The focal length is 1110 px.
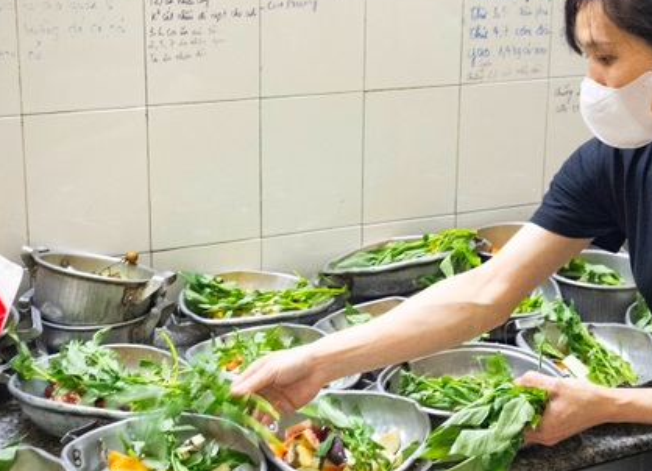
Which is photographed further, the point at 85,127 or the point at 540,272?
the point at 85,127

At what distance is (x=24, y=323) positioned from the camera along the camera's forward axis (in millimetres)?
2223

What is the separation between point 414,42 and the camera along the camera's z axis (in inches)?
103

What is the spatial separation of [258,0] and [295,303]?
2.17 feet

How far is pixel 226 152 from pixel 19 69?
0.48m

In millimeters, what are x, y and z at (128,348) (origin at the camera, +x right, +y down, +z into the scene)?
(-381, 218, 2191)

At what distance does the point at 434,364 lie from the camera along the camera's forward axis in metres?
2.23

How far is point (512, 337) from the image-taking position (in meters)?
2.36

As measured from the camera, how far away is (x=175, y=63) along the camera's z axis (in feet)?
7.78

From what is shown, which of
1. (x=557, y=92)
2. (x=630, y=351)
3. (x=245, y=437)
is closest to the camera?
(x=245, y=437)

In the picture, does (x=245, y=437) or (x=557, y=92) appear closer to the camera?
(x=245, y=437)

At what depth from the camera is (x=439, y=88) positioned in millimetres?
2673

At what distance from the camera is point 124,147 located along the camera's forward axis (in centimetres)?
237

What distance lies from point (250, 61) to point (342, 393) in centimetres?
82

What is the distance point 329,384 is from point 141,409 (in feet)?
1.15

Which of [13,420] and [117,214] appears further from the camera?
[117,214]

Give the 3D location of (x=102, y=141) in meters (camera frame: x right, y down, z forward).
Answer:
(-0.47, -0.20, 2.35)

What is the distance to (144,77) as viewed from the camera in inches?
92.5

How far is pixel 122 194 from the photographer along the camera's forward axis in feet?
7.86

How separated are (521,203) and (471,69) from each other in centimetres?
40

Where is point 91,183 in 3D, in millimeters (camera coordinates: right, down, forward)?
(-491, -111, 2362)

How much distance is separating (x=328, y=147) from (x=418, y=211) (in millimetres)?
311

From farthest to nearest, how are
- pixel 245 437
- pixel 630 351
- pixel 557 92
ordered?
pixel 557 92, pixel 630 351, pixel 245 437
